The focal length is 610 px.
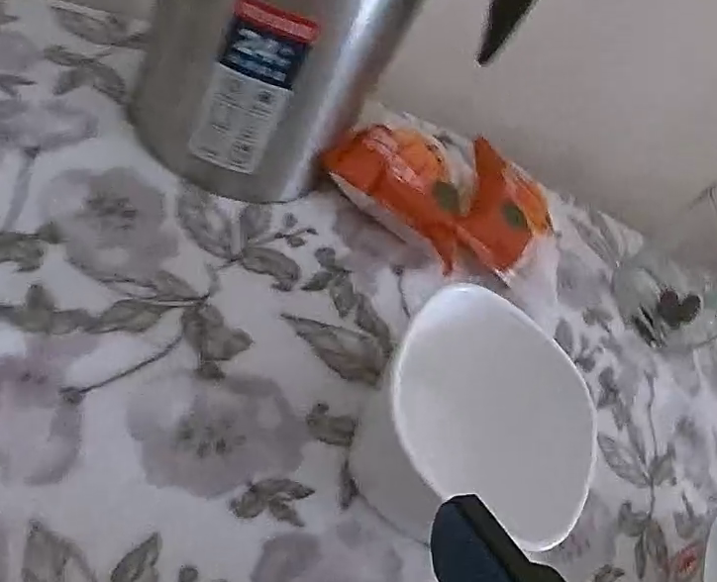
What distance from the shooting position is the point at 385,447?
0.743 ft

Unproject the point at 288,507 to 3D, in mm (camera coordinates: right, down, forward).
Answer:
(-27, 91, 244)

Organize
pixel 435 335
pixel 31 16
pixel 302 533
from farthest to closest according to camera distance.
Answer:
pixel 31 16 > pixel 435 335 > pixel 302 533

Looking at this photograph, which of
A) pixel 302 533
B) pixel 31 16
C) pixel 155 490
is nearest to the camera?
pixel 155 490

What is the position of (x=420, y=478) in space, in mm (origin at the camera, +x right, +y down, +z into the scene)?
(25, 67, 213)

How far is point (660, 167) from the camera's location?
521mm

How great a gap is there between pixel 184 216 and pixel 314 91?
0.306 ft

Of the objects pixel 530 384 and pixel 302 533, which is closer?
pixel 302 533

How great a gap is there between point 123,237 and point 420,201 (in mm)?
164

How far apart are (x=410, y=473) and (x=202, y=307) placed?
0.407 feet

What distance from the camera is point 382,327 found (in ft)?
1.05

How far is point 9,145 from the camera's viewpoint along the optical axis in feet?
0.91

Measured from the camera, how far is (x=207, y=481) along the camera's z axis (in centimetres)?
23.3

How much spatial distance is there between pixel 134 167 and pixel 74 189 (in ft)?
0.12

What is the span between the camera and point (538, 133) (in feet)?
1.64

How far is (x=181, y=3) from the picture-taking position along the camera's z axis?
0.824 feet

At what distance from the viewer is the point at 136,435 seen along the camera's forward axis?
0.751 feet

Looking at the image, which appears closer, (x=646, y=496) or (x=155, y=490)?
(x=155, y=490)

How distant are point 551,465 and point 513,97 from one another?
1.034ft

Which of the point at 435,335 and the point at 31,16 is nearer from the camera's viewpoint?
the point at 435,335

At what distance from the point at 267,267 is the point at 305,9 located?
13.1 cm

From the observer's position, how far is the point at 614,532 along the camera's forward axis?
327 mm

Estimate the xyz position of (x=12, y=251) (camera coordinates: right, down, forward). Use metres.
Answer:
(-0.156, -0.020, 0.245)
